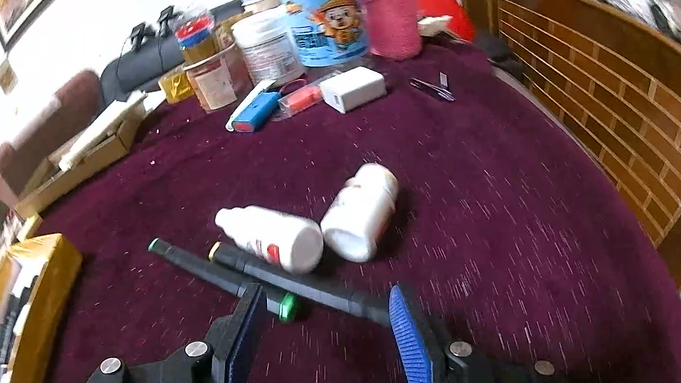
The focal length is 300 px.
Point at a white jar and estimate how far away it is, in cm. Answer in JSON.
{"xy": [356, 221], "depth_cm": 16.9}
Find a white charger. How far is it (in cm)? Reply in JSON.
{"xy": [356, 86], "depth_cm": 29.5}
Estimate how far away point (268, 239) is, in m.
0.176
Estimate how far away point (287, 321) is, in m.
0.167
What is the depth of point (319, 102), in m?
0.338
